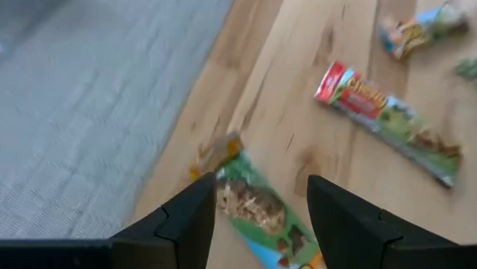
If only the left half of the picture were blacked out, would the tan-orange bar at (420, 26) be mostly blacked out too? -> No.
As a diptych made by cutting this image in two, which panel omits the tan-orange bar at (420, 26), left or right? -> Left.
